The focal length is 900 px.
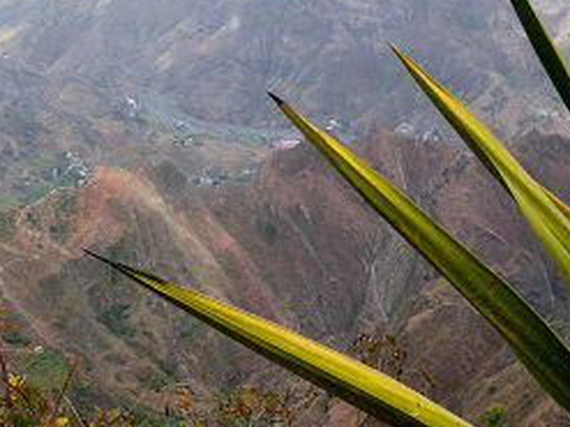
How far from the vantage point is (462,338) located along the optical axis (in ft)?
96.4

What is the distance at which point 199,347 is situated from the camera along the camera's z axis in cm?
4048

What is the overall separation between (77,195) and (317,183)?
1617cm

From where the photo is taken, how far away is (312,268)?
5192 centimetres

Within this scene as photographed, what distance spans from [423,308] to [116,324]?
13912 mm

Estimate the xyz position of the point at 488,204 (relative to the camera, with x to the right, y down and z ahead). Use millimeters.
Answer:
(10490, -549, 48347)

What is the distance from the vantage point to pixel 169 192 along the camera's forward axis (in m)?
50.9

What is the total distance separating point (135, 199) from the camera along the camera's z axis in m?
46.4

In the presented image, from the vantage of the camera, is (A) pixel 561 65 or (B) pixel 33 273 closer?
(A) pixel 561 65

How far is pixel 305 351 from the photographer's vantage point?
1.29 m

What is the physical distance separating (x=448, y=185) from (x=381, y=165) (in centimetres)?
499

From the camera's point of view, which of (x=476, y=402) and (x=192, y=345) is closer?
(x=476, y=402)

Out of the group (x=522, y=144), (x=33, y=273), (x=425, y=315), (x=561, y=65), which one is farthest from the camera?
(x=522, y=144)

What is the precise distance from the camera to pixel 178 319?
42315 mm

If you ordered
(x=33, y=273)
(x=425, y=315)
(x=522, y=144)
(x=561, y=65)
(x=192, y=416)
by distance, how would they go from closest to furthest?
(x=561, y=65) → (x=192, y=416) → (x=425, y=315) → (x=33, y=273) → (x=522, y=144)

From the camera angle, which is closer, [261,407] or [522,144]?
[261,407]

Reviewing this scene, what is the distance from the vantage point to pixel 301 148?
58.4 meters

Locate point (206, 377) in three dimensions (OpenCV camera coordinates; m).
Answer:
(-3.38, 6.89, 38.42)

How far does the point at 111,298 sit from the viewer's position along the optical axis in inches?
1603

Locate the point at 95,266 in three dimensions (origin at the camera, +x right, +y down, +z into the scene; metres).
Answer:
(-8.64, 2.41, 40.54)

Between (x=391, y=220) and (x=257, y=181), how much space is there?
2149 inches

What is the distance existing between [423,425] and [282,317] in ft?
154

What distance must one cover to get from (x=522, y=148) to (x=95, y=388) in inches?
1130
